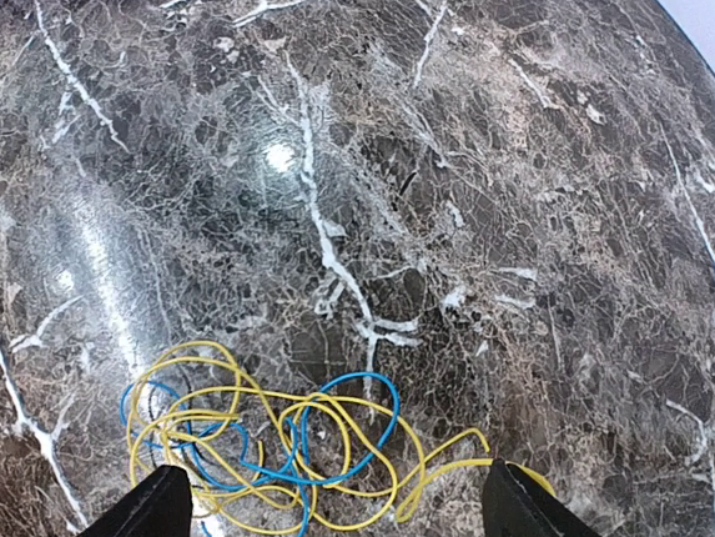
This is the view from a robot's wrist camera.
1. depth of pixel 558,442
approx. 210 millimeters
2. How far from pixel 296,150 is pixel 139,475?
approx. 210 millimeters
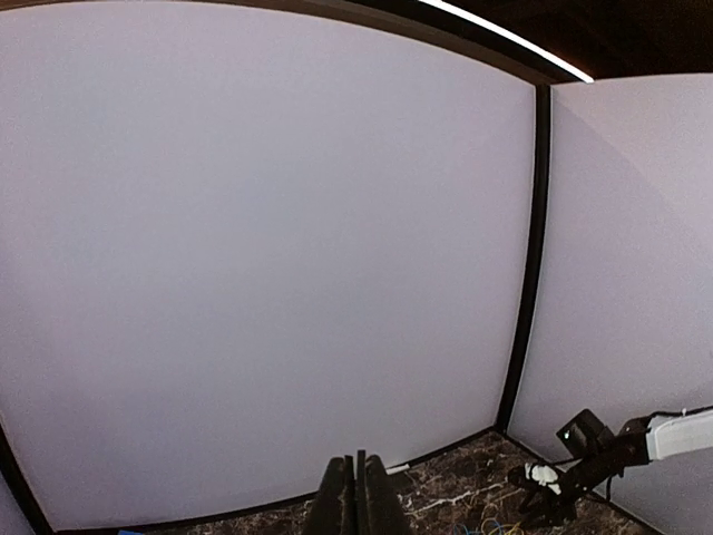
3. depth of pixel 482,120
approx. 755 millimeters
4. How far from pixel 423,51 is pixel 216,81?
approx. 402 millimeters
